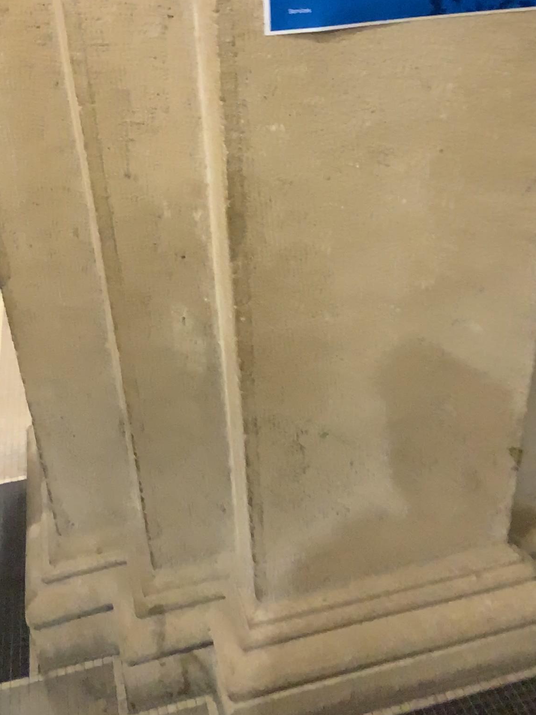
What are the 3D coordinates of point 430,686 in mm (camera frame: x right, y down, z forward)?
(338, 684, 1586)

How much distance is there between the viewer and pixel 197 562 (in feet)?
5.08

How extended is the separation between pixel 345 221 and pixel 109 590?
3.24 ft

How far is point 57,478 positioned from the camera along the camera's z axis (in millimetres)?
1547

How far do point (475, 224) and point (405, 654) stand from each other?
878 mm

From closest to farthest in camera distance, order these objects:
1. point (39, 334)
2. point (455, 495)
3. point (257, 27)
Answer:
point (257, 27) → point (39, 334) → point (455, 495)

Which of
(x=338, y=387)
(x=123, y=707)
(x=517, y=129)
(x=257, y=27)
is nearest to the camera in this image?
(x=257, y=27)

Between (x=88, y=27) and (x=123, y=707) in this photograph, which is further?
(x=123, y=707)

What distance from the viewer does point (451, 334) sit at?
50.3 inches

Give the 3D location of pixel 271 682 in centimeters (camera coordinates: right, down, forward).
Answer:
(1, 62, 146)

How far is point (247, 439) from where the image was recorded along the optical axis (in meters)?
1.27

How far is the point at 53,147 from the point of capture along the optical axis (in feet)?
4.07

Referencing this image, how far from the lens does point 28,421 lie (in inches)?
79.6

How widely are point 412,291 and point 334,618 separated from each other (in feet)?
2.26

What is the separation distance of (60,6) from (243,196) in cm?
36

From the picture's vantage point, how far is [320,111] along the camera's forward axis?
1.03 meters

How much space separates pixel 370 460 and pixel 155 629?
57 cm

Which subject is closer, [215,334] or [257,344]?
[257,344]

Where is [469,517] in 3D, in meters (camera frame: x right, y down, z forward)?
(0.40, 0.32, 1.51)

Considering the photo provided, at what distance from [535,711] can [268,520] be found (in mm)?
711

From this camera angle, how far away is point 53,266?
1334 millimetres

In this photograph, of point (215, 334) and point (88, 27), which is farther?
point (215, 334)

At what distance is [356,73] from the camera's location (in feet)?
3.34
